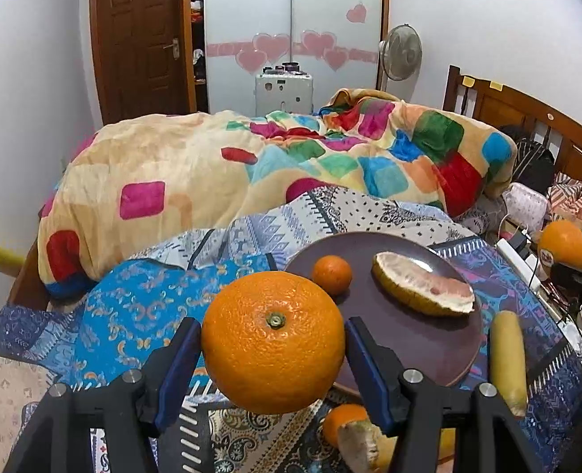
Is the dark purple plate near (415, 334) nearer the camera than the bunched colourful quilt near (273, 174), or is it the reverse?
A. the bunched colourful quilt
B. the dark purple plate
B. the dark purple plate
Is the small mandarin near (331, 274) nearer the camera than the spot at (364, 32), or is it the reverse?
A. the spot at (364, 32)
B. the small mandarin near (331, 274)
B. the small mandarin near (331, 274)
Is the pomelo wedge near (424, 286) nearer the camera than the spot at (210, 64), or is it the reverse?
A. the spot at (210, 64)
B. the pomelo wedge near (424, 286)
B. the pomelo wedge near (424, 286)
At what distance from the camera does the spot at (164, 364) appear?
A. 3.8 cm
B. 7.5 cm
B. 7.5 cm
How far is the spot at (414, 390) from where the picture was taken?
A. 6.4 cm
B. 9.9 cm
A. 6.4 cm
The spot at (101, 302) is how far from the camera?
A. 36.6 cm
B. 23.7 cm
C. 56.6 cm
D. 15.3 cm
B. 23.7 cm
